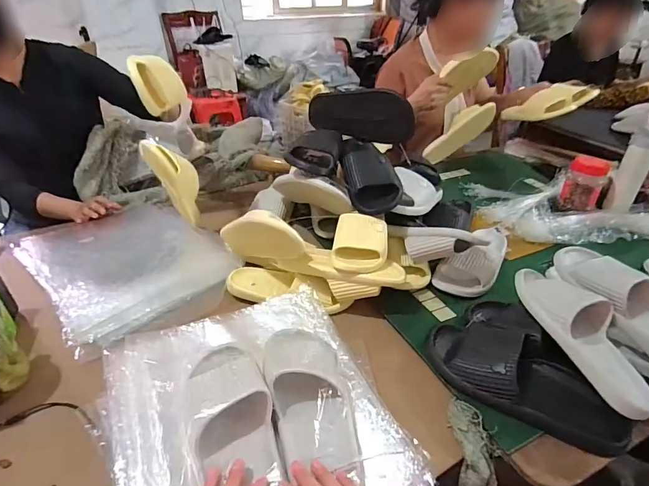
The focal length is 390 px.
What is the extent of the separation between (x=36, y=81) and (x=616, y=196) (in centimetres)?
158.6

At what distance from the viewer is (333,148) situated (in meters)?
0.791

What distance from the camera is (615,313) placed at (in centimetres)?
60.3

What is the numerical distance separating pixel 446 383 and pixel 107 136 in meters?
1.108

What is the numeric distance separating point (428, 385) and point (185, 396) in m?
0.364

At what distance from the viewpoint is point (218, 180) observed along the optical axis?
3.964 feet

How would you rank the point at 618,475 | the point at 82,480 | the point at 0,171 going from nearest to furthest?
1. the point at 82,480
2. the point at 618,475
3. the point at 0,171

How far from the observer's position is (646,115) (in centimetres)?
123.4

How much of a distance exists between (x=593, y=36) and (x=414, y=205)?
1500 mm

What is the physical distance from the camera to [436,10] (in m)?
1.227

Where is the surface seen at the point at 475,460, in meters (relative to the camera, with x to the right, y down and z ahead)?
(0.199, 0.288, 0.493)

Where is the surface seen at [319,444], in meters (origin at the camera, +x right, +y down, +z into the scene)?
(-0.006, 0.254, 0.479)

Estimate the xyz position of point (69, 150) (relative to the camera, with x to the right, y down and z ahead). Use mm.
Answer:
(-729, -263, 1162)

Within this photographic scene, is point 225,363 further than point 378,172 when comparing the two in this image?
No

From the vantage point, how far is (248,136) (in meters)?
1.456

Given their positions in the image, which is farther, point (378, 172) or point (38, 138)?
point (38, 138)

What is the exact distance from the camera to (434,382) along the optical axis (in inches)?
24.00

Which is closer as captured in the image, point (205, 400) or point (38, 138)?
point (205, 400)

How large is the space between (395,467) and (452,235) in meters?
0.405

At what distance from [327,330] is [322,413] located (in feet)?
0.578

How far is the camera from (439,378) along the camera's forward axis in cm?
60.9

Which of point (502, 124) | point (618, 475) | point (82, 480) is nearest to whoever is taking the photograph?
point (82, 480)

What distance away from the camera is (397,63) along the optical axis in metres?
1.273
